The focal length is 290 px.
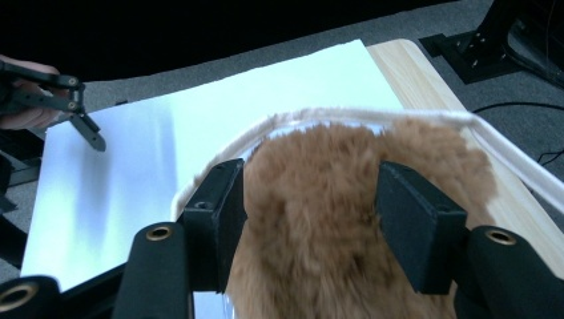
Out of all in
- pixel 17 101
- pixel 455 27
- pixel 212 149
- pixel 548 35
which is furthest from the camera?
pixel 455 27

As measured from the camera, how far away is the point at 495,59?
128.7 cm

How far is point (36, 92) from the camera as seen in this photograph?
0.266 meters

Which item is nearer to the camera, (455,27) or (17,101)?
(17,101)

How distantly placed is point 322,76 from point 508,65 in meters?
1.295

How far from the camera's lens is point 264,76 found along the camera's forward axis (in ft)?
1.467

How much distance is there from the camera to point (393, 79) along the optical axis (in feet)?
1.458

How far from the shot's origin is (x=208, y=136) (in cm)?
40.0

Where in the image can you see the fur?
[331,153]

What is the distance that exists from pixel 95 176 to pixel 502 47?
159.3 centimetres

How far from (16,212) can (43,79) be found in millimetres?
1225

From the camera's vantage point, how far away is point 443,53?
4.420 ft

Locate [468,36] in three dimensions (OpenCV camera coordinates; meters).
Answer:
(0.899, -0.591, 1.378)

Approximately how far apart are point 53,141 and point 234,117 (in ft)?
0.876

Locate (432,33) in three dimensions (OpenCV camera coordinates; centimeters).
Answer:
(75.3, -62.5, 142.9)

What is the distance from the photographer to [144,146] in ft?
1.316

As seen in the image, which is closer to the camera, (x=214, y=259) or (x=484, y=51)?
(x=214, y=259)

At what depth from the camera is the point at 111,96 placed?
143.1 cm
